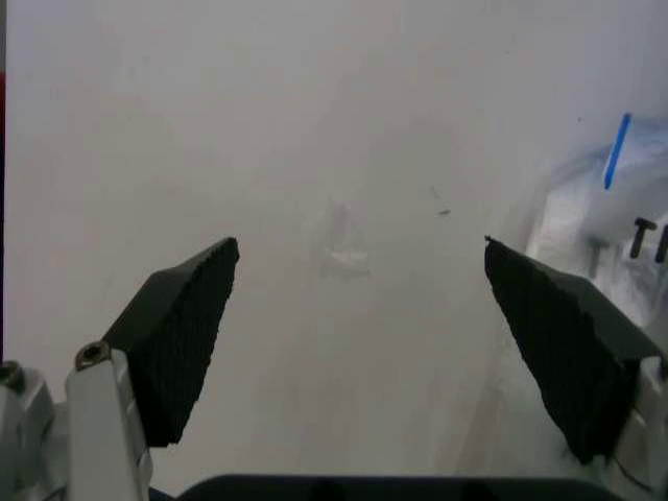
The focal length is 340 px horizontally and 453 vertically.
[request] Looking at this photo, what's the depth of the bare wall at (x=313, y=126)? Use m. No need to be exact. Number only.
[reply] 0.38
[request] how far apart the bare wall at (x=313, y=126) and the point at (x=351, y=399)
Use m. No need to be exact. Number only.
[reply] 0.25
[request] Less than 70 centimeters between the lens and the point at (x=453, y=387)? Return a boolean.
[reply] True
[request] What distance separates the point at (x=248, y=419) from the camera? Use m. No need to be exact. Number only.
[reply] 0.44
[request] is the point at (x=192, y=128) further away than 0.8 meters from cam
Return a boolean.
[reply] False
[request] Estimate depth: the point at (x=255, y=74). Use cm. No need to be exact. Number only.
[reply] 38
